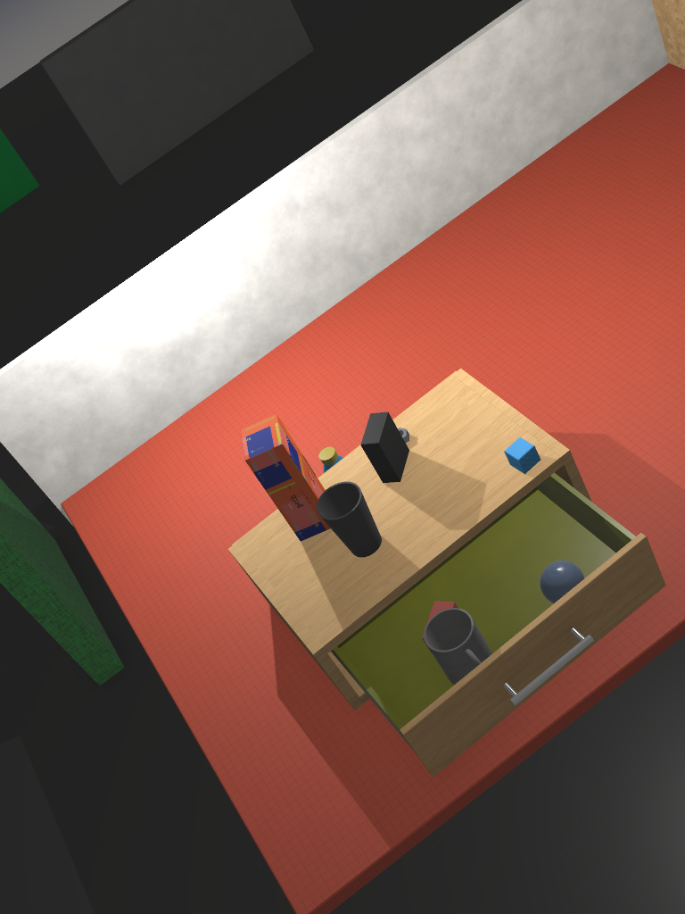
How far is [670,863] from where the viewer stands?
90.16 inches

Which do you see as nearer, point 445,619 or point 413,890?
point 445,619

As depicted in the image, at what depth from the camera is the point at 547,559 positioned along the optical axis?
2.033m

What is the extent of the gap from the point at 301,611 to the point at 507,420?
44.6 centimetres

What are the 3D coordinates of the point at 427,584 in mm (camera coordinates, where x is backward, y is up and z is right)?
(-2098, -204, 137)

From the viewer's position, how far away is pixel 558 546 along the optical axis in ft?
6.693

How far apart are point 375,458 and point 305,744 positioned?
0.455m

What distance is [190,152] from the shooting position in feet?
15.685

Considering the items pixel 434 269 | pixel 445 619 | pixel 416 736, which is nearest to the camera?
pixel 416 736

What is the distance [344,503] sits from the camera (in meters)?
1.995

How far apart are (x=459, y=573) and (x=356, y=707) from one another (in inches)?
10.62

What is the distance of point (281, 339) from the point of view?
8.924 feet

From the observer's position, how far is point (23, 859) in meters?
2.885

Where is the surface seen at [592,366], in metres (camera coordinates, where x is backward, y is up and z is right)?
(-2.307, 0.160, 0.442)

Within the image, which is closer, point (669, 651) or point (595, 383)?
point (595, 383)

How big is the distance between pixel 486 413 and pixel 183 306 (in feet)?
2.481

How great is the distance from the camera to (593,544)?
2015 mm

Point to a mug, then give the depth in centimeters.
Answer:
[450, 635], 195.6 centimeters

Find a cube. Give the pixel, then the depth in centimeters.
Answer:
[522, 455], 196.0 centimeters
